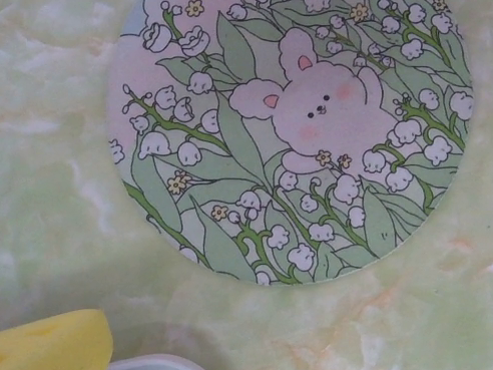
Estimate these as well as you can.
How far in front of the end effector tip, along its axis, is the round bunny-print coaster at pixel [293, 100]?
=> The round bunny-print coaster at pixel [293, 100]: 118 millimeters.
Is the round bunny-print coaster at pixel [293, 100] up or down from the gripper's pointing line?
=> It's up.
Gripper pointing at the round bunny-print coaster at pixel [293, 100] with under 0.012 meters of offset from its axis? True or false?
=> False
